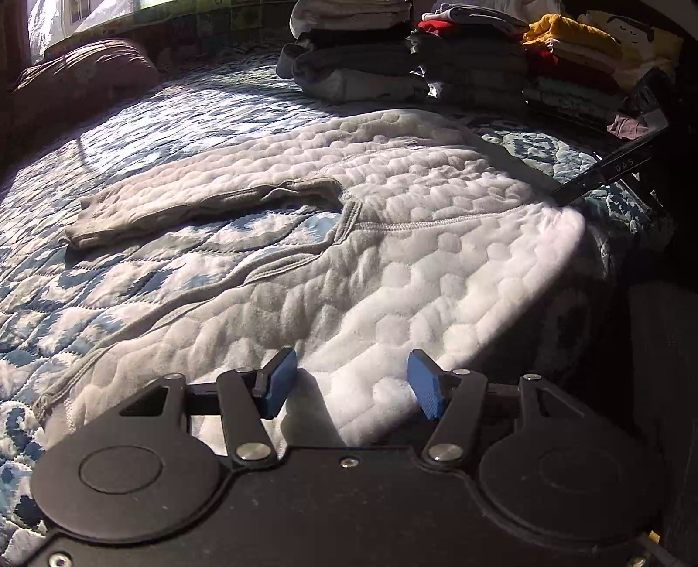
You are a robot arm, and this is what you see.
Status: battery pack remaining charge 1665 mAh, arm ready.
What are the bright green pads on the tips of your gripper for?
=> The pads on my gripper tips are blue, not green, and the photo doesn't show what they're for.
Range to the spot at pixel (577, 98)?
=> Roughly 45 centimetres from the viewpoint.
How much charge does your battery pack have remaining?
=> 1665 mAh
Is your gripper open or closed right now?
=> It's open.
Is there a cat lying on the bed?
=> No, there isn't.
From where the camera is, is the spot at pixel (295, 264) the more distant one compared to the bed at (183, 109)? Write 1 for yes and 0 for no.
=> 0
